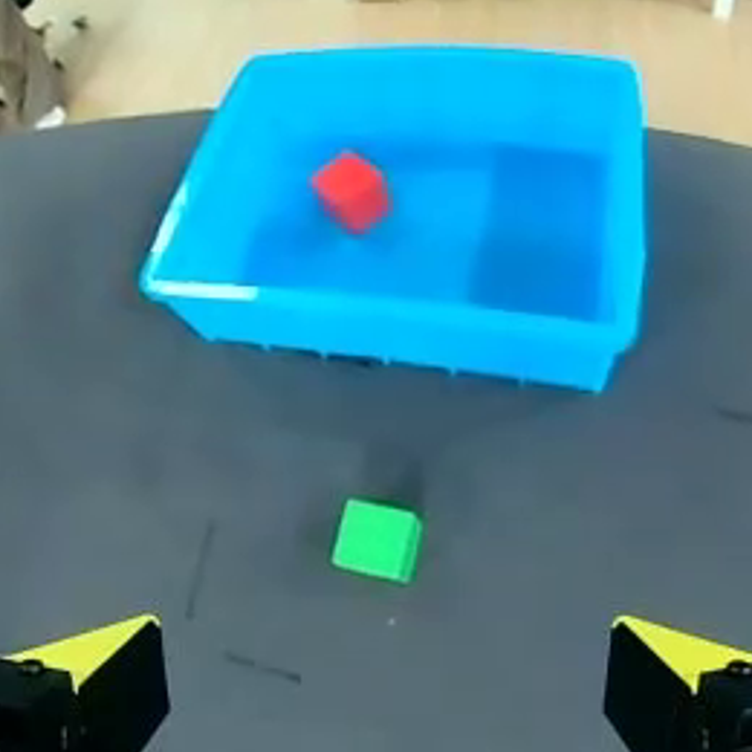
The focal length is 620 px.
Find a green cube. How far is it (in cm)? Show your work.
Location: (377, 539)
Opposite edges: (338, 530), (419, 549)
Size in the image = √((419 - 338)² + (549 - 530)²) = 83 px
Real size ≈ 3.6 cm
Distance = focal length · real size / size in the image = 620 · 3.6 / 83 = 26.9 cm
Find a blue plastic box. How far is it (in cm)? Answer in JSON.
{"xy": [383, 339], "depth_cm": 28.1}
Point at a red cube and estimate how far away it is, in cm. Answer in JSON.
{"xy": [351, 189], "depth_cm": 31.4}
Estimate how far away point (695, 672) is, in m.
0.08
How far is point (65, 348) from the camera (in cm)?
36.0
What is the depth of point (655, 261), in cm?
30.4
